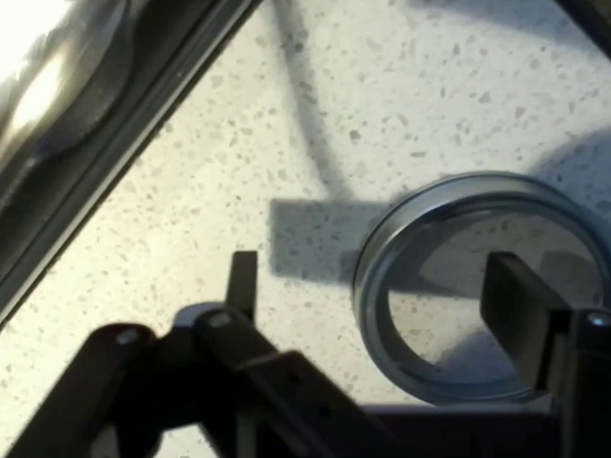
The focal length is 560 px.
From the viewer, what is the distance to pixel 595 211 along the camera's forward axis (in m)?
0.199

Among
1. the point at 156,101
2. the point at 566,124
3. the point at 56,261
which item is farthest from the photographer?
the point at 56,261

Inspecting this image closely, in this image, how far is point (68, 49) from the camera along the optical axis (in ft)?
0.640

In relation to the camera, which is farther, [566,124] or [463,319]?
[463,319]

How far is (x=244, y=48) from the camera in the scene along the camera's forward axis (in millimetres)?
177

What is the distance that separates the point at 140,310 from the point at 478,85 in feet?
0.479

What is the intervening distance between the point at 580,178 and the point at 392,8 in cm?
8.5

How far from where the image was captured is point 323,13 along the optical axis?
0.174 metres

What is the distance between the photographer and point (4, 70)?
0.202m

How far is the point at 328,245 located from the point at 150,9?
0.337 ft

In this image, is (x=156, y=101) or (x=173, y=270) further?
(x=173, y=270)

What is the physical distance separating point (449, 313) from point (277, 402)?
5.49 inches

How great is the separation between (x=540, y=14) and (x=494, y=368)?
12.9 centimetres

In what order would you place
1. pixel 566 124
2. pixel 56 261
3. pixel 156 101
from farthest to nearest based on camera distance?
1. pixel 56 261
2. pixel 566 124
3. pixel 156 101

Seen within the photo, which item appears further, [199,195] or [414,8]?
[199,195]

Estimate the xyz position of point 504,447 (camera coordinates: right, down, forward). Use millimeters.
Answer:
(31, 34, 90)

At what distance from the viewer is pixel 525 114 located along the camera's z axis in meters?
0.186

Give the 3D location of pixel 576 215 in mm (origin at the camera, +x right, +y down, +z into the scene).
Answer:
(90, -5, 195)

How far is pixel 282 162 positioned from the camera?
19.2cm

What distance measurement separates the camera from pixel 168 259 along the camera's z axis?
20.7 cm

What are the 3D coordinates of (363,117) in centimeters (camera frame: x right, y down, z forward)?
(1.9, -3.7, 18.6)

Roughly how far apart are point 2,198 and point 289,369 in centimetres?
10.5

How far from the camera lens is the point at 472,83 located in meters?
0.182
